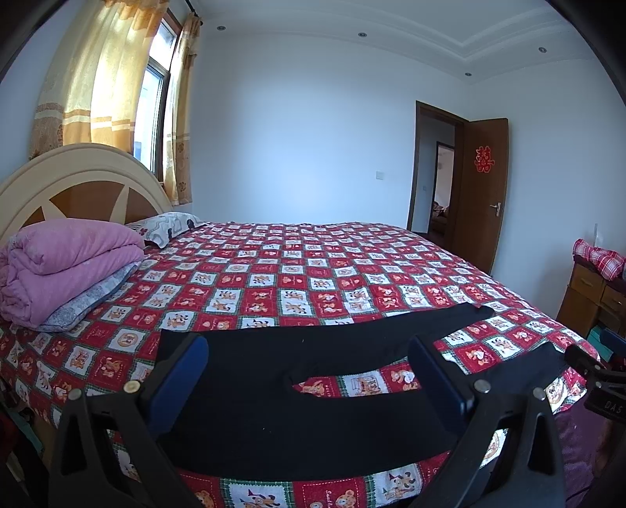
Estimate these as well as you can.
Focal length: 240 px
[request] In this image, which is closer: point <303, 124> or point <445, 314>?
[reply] Point <445, 314>, I think.
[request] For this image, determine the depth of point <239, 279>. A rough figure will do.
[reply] Point <239, 279> sits about 29 inches away.
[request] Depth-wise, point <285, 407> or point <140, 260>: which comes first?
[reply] Point <285, 407> is closer to the camera.
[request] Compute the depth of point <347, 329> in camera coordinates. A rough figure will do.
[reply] That's 21 inches.
